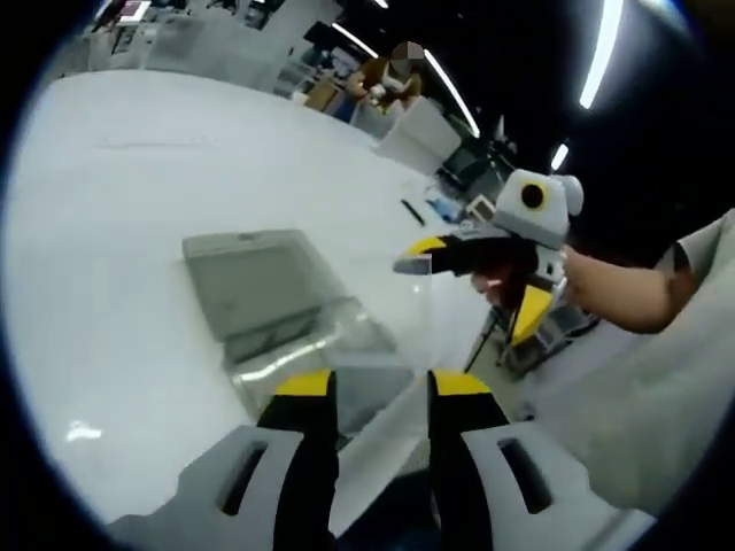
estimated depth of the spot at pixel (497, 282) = 23.5cm.
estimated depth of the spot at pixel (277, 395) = 8.0cm.
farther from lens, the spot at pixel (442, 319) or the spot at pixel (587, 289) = The spot at pixel (442, 319).
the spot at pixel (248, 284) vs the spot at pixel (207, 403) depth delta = 8.9cm.
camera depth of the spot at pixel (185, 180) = 25.7cm.
